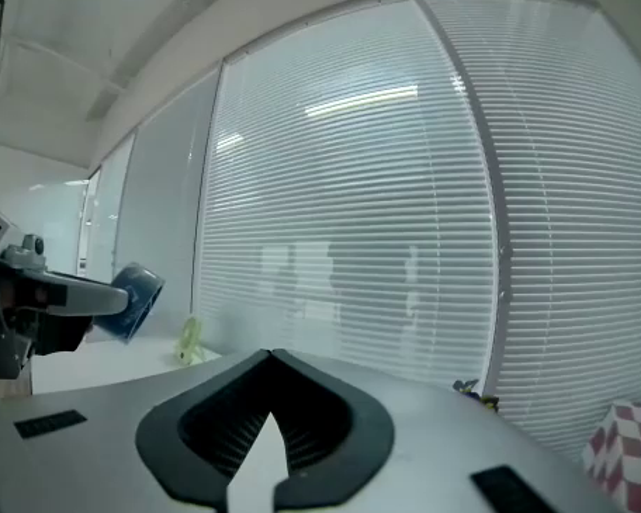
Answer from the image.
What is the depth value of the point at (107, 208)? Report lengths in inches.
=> ~47.8 in.
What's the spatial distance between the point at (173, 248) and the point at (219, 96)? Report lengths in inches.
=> ~31.1 in.
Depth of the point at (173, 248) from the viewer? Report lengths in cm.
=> ~83.5 cm.
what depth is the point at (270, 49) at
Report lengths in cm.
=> ~71.3 cm.
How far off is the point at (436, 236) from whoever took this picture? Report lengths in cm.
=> ~52.3 cm.
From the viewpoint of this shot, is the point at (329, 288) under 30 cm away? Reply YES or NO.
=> NO.
